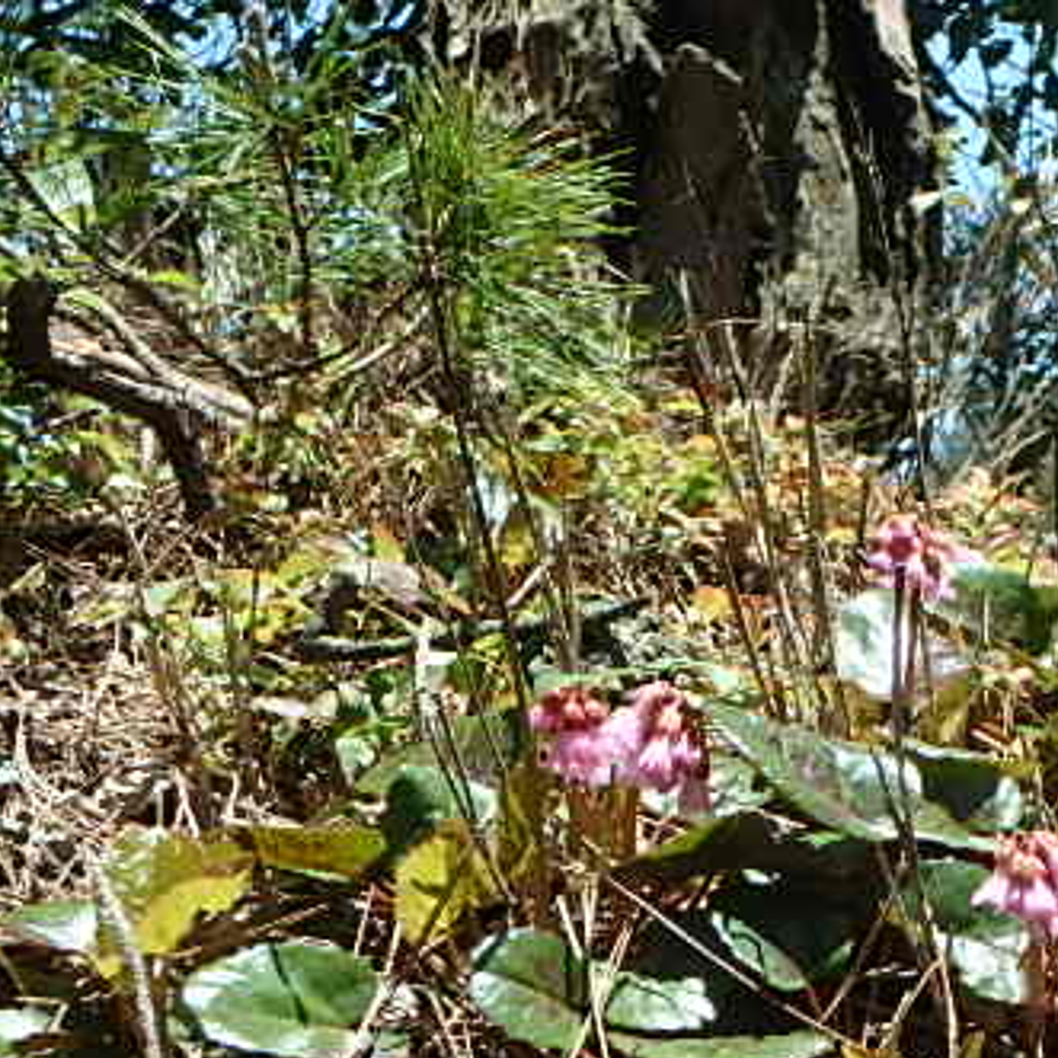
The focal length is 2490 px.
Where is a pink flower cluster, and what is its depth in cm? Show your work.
Pixel: (628, 743)
Edge pixels: (532, 717), (707, 762)
Span in the image = sqrt((707 - 532)^2 + (762 - 717)^2) = 181 px
Physical span ≈ 6.3 cm
Depth = focal length * physical span / span in the image = 2490 * 6.3 / 181 = 86.7 cm
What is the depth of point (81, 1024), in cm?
87.5
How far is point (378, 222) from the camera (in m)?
1.161
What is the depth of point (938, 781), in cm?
94.1
